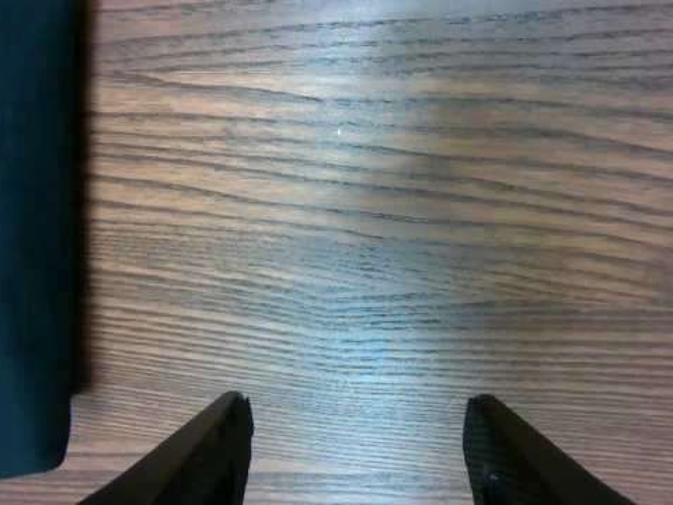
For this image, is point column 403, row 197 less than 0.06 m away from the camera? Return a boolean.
false
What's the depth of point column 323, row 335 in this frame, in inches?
6.9 in
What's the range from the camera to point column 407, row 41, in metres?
0.131 m
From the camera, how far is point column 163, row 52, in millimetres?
145 mm
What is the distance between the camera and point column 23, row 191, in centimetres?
15.4 cm
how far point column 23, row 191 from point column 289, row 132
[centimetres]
9.1 cm
